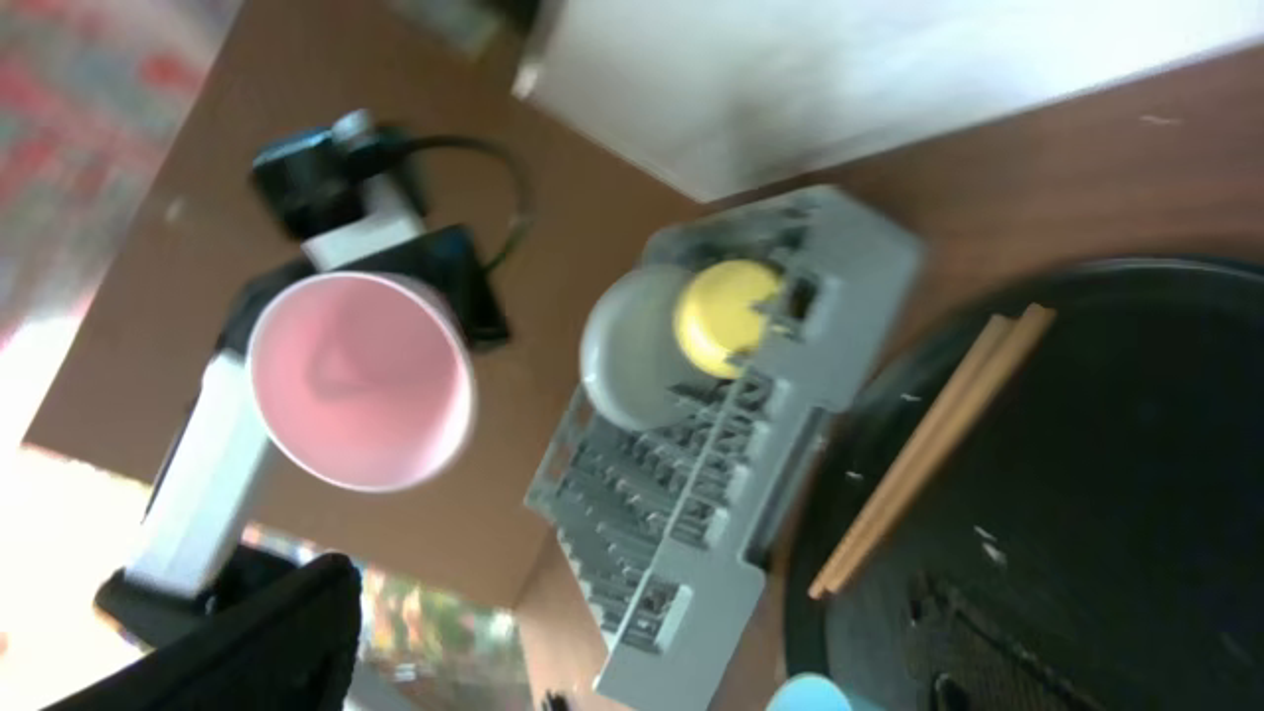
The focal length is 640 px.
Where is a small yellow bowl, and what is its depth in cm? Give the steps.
Location: (717, 322)
Edges: (701, 369), (740, 261)
Span in pixels = √((740 − 701)² + (369 − 261)²) = 115 px
Real span ≈ 10.9 cm
Depth = focal length × real span ÷ span in pixels = 640 × 10.9 ÷ 115 = 60.7 cm
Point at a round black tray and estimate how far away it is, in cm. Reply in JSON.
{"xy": [1087, 516], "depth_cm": 33.1}
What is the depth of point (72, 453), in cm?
87.0
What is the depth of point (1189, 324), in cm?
32.6
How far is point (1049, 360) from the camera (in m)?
0.391
